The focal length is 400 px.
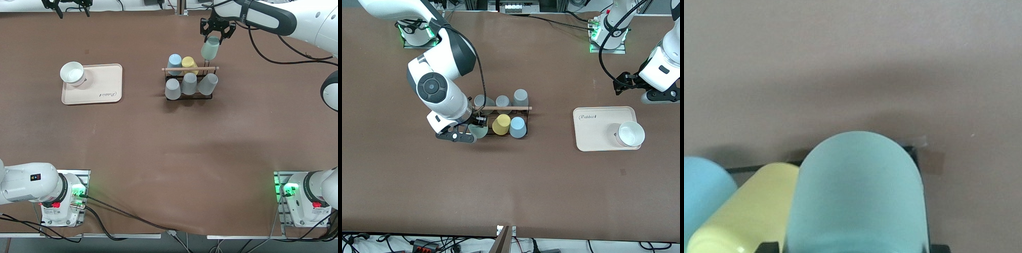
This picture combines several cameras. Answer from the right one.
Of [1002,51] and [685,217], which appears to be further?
[1002,51]

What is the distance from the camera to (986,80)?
1.146 ft

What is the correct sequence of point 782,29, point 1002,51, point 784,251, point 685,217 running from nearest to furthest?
point 784,251
point 685,217
point 1002,51
point 782,29

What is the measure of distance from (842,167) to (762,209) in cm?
11.0

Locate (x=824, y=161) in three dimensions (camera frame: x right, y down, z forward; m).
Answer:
(-0.014, 0.017, 0.198)

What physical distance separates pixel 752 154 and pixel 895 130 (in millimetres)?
144

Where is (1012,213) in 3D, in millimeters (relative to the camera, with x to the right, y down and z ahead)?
(156, 85, 378)

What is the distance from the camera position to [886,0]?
0.345 m

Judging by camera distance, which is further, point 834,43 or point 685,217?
point 834,43

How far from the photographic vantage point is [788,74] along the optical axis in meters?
0.375

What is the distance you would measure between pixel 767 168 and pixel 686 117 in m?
0.134

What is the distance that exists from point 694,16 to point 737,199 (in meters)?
0.189

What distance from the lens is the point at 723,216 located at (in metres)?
0.265

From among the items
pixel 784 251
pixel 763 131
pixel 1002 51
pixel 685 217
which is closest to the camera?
pixel 784 251

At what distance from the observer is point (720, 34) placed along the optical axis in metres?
0.375

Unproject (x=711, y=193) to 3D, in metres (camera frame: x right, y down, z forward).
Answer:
(-0.105, 0.050, 0.304)

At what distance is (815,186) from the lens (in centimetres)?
18.1

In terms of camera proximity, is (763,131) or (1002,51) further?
(763,131)

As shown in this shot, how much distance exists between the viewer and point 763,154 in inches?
15.72

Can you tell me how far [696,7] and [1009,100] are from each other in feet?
0.979

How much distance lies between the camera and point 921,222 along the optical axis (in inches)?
6.64

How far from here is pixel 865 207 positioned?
0.157 meters

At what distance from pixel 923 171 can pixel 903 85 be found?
86 millimetres
